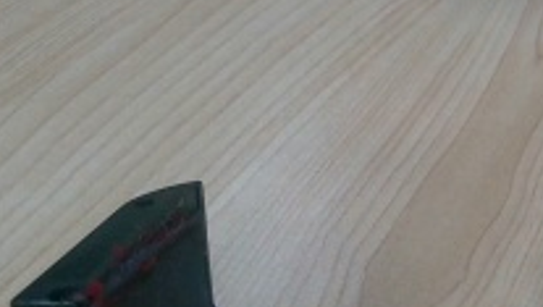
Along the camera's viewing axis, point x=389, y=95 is 0.182m out.
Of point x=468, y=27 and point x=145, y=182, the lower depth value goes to point x=145, y=182.
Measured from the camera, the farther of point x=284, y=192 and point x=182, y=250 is point x=284, y=192.
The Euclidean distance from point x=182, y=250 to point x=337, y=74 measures 0.115m.
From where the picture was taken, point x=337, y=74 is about 0.191m away.
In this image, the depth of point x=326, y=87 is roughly 0.187m.
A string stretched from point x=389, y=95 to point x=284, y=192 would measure 0.052m.
